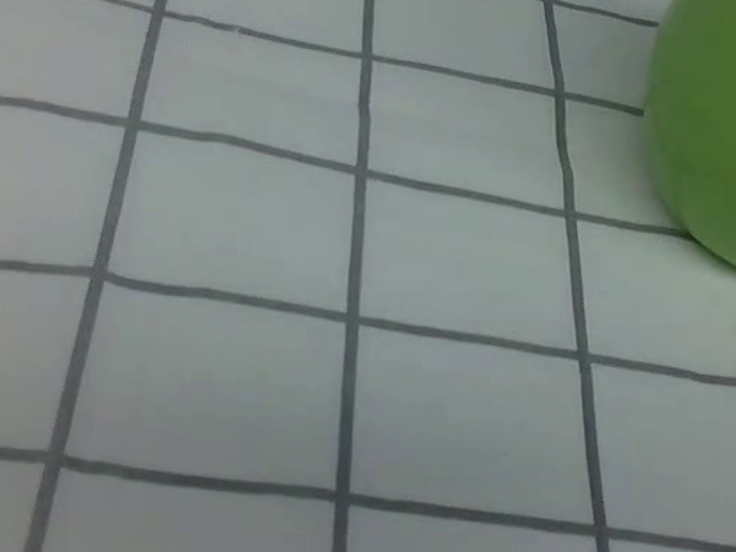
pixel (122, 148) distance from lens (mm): 266
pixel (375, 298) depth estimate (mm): 256
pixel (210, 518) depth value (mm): 218
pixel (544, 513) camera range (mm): 233
